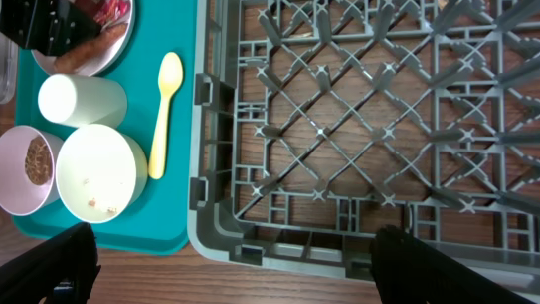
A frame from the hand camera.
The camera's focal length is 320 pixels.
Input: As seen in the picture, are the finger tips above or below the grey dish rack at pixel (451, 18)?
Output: below
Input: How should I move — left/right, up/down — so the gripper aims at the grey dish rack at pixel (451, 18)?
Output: 18.7 cm right, 3.9 cm up
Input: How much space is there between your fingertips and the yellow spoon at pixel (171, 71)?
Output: 33.7 cm
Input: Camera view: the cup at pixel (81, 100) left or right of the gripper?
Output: left
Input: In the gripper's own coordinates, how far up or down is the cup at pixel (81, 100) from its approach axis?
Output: 5.7 cm down
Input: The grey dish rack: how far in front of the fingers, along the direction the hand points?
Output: 21.8 cm
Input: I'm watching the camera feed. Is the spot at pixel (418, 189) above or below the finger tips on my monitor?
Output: above
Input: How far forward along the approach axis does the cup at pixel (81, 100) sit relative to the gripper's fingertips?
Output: 27.0 cm
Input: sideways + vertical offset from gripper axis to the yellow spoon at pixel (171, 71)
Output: 8.0 cm left, 3.8 cm down
